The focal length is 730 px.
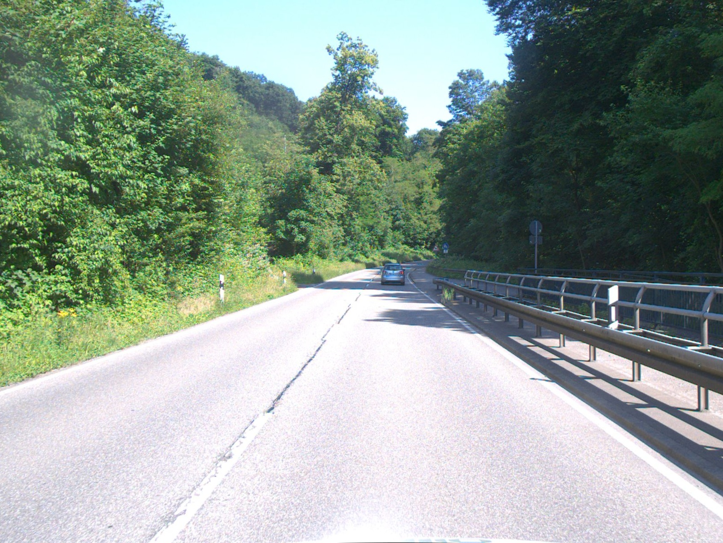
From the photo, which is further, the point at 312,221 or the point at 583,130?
the point at 312,221

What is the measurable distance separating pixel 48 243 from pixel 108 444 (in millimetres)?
9640

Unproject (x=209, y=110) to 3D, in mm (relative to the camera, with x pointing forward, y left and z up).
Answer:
(23529, 4837, 4905)

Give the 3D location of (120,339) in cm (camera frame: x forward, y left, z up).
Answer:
(1467, 475, -128)

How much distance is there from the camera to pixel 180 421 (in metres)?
7.44

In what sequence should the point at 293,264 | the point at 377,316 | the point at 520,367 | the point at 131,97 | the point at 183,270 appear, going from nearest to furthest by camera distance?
1. the point at 520,367
2. the point at 131,97
3. the point at 377,316
4. the point at 183,270
5. the point at 293,264

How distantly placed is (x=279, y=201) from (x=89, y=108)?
4648 cm

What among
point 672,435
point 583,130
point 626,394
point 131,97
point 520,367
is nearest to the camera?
point 672,435

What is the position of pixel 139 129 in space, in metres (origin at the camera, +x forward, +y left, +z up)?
(19.74, 5.92, 3.61)

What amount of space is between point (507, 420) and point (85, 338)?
870 cm

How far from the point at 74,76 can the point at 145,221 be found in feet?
21.1

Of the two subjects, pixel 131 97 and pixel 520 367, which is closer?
pixel 520 367

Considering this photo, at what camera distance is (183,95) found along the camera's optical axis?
68.9ft

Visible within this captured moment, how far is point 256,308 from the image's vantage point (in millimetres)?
25598

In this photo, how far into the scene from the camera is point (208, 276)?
28216 mm

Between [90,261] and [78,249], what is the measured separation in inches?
13.5

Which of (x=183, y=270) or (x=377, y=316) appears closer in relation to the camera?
(x=377, y=316)

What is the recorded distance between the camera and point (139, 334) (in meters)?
15.6

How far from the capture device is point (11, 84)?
14.7 metres

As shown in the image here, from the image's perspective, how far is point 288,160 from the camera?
233ft

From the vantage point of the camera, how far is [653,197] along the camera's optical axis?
30.6 metres

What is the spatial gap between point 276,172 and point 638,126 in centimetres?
4922

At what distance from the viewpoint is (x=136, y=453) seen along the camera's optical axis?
6.20 metres
